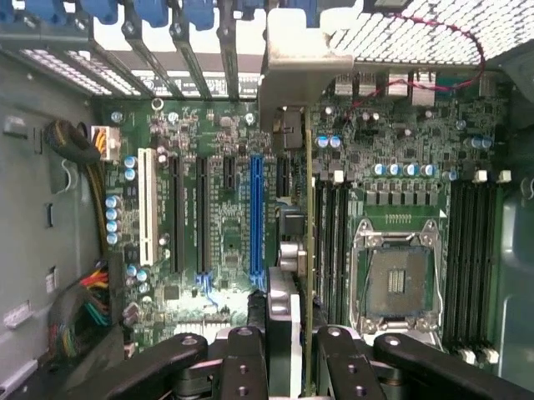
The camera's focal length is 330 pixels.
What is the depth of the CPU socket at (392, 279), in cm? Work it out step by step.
Physical span ≈ 7.3 cm
Opposite edges: (349, 279), (435, 280)
Span in the image = sqrt((435 - 349)^2 + (280 - 279)^2) = 86 px
Distance from the camera = focal length * physical span / span in the image = 330 * 7.3 / 86 = 28.0 cm
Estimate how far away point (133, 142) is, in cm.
24.7
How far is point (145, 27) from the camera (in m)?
0.139
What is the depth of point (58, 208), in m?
0.202
